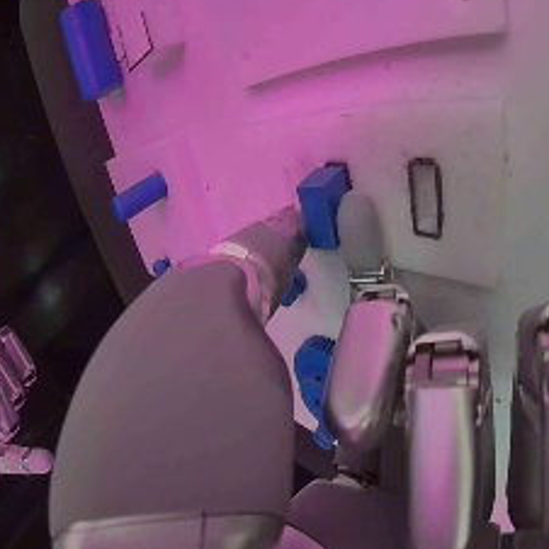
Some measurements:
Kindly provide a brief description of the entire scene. A robotic hand with metallic grey fingers is holding or touching a blue block above a pale board marked with dark outlines. Several other blue objects, including a cylindrical piece and a gear-like piece, lie nearby. Part of another robotic hand is visible at the left edge, against a dark background.
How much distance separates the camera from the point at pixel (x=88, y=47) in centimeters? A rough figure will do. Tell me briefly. About 20 centimetres from the camera.
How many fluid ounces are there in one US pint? 16 US fluid ounces.
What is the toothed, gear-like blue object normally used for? A gear is normally used to transmit rotational motion between parts of a mechanism.
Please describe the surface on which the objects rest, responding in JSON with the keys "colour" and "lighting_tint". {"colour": "white or pale", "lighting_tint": "pink"}
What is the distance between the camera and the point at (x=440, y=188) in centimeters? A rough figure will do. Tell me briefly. Depth: 10 centimetres.
